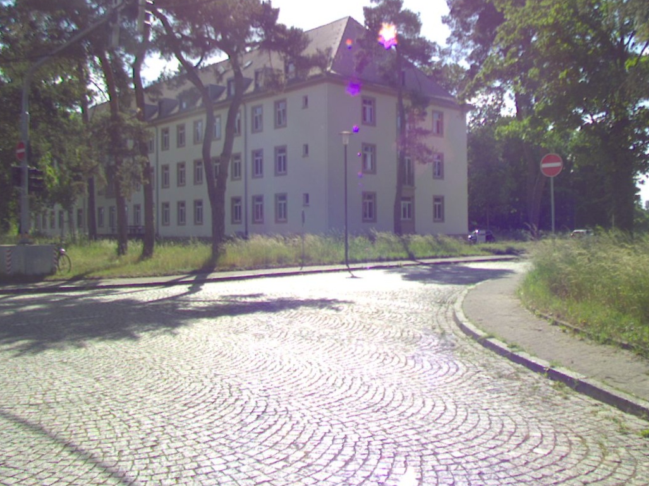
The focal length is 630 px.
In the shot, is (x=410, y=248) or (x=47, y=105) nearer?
(x=47, y=105)

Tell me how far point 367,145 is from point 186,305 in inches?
1352

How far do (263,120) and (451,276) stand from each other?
100 ft

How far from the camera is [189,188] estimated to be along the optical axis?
57458 mm

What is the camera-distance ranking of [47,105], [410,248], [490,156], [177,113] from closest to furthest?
[47,105] → [410,248] → [177,113] → [490,156]

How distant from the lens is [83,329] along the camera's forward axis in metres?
10.4

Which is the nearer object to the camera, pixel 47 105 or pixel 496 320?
pixel 496 320

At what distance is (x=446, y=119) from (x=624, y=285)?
1805 inches

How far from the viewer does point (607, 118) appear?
22071 millimetres

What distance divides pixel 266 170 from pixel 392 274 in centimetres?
2721

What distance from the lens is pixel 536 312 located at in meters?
10.9

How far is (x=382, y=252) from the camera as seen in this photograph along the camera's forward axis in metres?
28.8

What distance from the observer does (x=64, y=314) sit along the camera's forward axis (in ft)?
40.2

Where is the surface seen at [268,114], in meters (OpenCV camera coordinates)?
(-4.32, -9.69, 48.70)

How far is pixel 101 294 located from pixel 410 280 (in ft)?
30.0

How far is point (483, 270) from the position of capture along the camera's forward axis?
2575 centimetres

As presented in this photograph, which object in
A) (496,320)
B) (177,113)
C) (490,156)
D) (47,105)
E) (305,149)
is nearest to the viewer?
(496,320)

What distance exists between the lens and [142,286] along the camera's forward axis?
18975mm

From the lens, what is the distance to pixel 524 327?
9.81 m

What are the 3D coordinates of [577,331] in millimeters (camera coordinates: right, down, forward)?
(3624, 1234, 8866)

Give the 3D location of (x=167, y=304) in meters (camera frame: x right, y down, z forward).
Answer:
(-3.36, 1.28, 13.83)

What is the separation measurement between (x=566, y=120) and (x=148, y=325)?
14.2m

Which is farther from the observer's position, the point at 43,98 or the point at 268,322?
the point at 43,98
